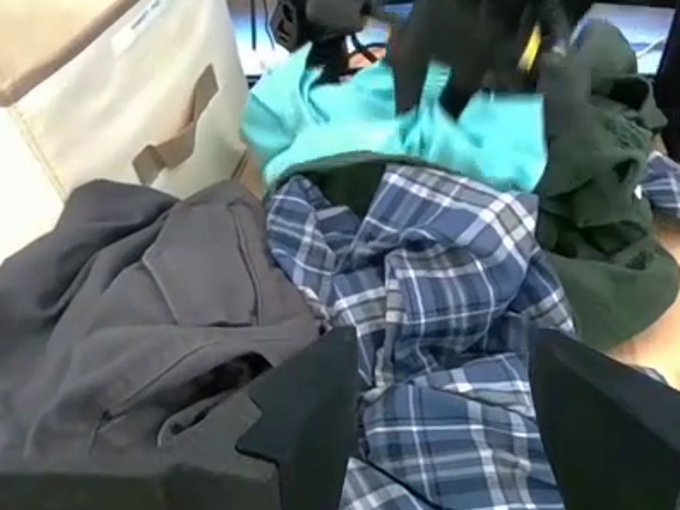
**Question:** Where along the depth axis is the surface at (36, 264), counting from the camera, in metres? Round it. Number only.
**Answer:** 0.31

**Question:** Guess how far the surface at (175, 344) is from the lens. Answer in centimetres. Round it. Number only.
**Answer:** 25

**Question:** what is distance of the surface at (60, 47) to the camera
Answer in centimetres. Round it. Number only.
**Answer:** 32

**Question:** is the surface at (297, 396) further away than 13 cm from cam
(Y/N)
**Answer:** N

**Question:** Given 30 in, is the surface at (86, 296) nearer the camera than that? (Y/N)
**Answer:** Y

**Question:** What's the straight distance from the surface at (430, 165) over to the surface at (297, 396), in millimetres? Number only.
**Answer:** 256

